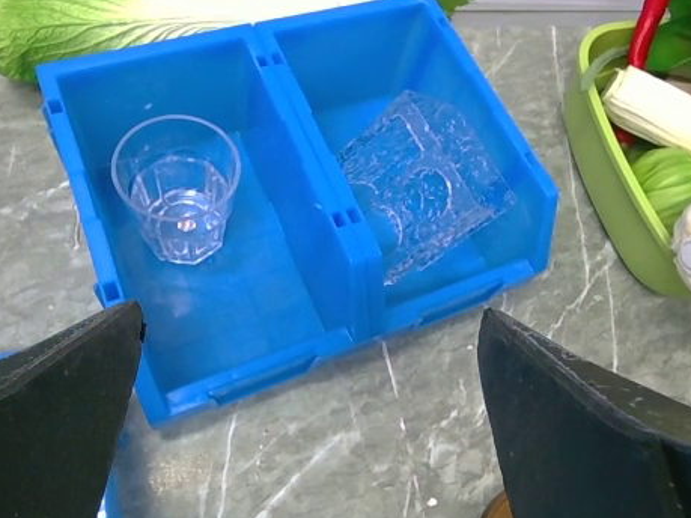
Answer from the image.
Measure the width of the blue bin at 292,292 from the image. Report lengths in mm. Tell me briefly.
The blue bin at 292,292 has a width of 302mm.
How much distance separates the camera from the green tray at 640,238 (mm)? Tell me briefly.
The green tray at 640,238 appears at a camera distance of 484mm.
